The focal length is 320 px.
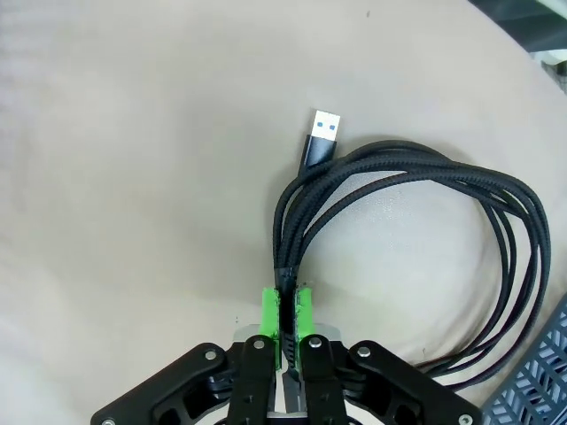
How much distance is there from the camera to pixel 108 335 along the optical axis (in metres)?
0.175

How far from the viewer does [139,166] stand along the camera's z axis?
0.484 ft

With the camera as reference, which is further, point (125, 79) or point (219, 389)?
point (125, 79)

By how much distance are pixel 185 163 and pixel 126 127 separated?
0.037 m

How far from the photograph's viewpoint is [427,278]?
17.3cm

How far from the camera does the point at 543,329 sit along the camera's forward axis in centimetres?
19.8

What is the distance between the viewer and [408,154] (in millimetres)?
139

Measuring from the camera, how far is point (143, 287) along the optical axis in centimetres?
16.6

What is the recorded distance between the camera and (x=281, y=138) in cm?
14.8

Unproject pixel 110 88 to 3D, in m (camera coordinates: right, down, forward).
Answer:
(-0.087, -0.066, 0.136)

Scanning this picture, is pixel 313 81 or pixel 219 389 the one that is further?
pixel 313 81

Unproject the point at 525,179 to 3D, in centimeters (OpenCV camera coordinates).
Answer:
(15.2, -2.5, 15.9)

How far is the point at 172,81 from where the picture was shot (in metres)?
0.137

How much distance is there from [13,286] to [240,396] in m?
0.196

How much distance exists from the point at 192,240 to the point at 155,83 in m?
0.081

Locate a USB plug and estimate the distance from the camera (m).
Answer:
(323, 130), 0.143 m

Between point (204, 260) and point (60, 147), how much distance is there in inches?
4.04

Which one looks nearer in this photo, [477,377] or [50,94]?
[50,94]
